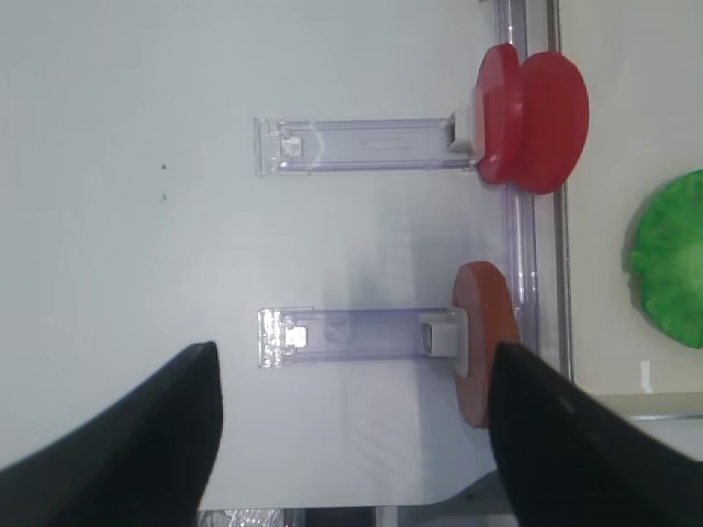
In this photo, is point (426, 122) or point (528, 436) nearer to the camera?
point (528, 436)

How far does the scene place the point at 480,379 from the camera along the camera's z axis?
0.918 feet

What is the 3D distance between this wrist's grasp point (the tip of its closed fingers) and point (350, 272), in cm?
24.1

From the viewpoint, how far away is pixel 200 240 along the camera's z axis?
360mm

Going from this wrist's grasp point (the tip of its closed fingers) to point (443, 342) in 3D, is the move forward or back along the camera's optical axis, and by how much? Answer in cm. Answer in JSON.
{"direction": "forward", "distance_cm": 19.8}

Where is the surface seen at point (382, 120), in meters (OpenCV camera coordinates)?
(0.020, -0.081, 0.368)

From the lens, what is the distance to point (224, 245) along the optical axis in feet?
1.183

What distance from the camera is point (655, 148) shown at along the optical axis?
1.211ft

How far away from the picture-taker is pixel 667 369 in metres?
0.364

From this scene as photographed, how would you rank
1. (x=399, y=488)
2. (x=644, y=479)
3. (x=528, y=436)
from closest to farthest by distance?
(x=644, y=479)
(x=528, y=436)
(x=399, y=488)

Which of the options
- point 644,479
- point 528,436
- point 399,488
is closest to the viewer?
point 644,479

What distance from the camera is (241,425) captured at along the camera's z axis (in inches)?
14.02

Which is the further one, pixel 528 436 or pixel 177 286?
pixel 177 286

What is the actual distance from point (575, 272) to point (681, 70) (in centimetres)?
15.7

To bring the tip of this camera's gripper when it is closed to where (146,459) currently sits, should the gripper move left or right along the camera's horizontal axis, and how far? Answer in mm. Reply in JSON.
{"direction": "left", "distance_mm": 32}

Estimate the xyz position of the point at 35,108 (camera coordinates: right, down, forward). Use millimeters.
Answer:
(-211, -87, 362)

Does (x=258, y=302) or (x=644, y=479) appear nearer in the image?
(x=644, y=479)

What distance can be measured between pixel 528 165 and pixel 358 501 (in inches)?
9.48

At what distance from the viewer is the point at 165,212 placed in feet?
1.183

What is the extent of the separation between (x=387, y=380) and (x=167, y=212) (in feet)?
0.606

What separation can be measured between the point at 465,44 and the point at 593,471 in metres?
0.343

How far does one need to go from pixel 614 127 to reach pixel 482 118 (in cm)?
11.1

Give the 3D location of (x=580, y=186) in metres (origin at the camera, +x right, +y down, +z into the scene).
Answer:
(0.155, -0.036, 0.368)

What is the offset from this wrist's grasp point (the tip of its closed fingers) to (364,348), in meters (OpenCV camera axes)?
(0.006, 0.045, 0.239)

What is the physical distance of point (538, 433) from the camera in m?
0.095

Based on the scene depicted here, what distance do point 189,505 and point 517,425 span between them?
0.064 meters

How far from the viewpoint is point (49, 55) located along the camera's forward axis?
36.4 cm
